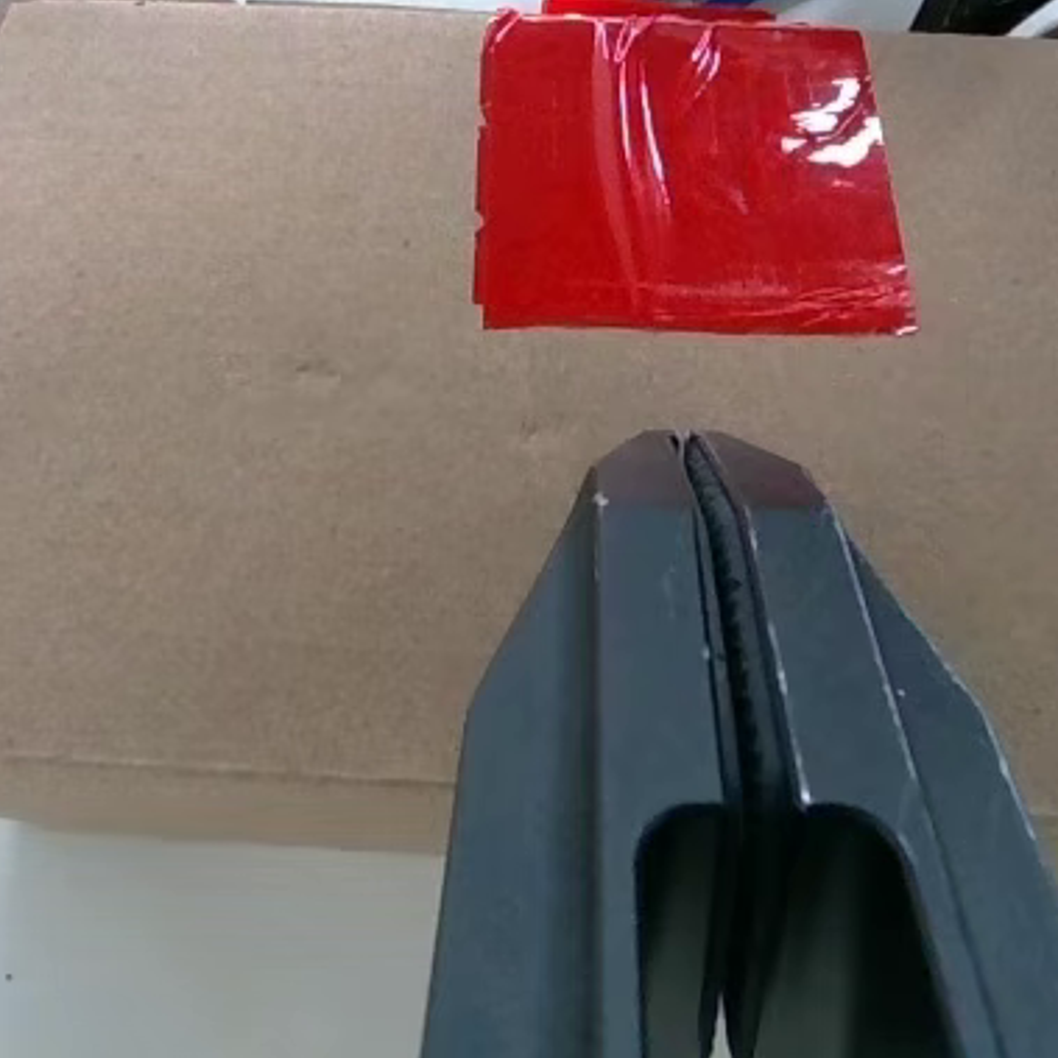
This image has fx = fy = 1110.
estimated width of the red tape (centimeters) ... 4.7
